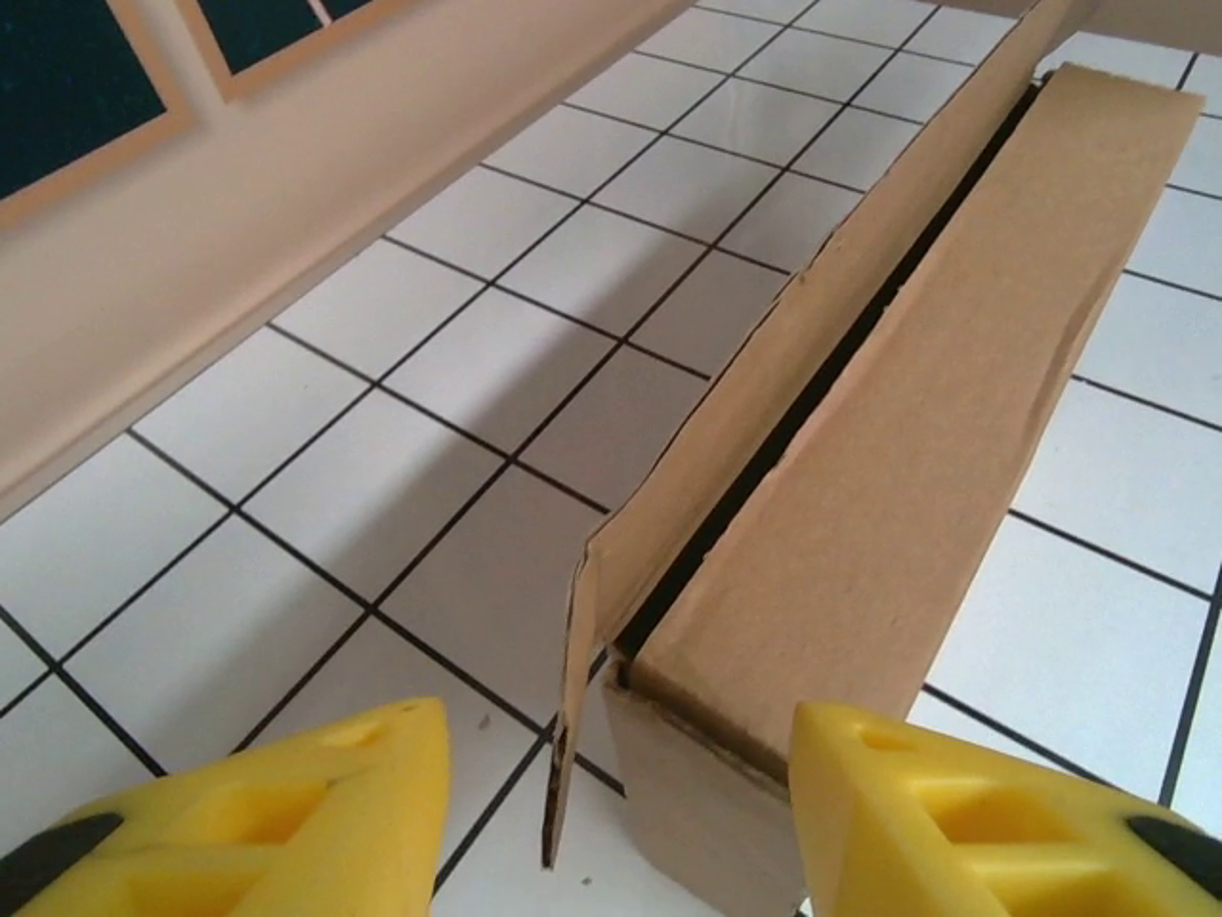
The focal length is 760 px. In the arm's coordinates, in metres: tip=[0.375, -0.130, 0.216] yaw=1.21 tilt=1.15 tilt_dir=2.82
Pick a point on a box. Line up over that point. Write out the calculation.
Box: pixel (791, 558)
Spot straight below the gripper: below the picture
Gap right in the picture: about 0.033 m
Gap up in the picture: about 0.052 m
Picture right, in the arm's axes = (cos(yaw), sin(yaw)) = (cos(1.21), sin(1.21)) = (0.353, 0.936)
Picture up, in the arm's axes = (-sin(yaw), cos(yaw)) = (-0.936, 0.353)
Move = gap right * picture right + gap up * picture up = 0.033 * (0.353, 0.936) + 0.052 * (-0.936, 0.353) = (-0.037, 0.049) m
Goal = tip + move = (0.375, -0.130) + (-0.037, 0.049) = (0.338, -0.081) m
Length of the move = sqrt((-0.037)^2 + 0.049^2) = 0.061 m
Already lined up (within 0.02 m)? 0.061 >= 0.02, so no
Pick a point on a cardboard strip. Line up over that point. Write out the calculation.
Cardboard strip: pixel (892, 224)
Spot straight below the gripper: below the picture
Gap right in the picture: about 0.070 m
Gap up in the picture: about 0.138 m
Picture right, in the arm's axes = (cos(yaw), sin(yaw)) = (cos(1.21), sin(1.21)) = (0.353, 0.936)
Picture up, in the arm's axes = (-sin(yaw), cos(yaw)) = (-0.936, 0.353)
Move = gap right * picture right + gap up * picture up = 0.070 * (0.353, 0.936) + 0.138 * (-0.936, 0.353) = (-0.104, 0.114) m
Goal = tip + move = (0.375, -0.130) + (-0.104, 0.114) = (0.271, -0.016) m
Length of the move = sqrt((-0.104)^2 + 0.114^2) = 0.154 m
Already lined up (within 0.02 m)? 0.154 >= 0.02, so no
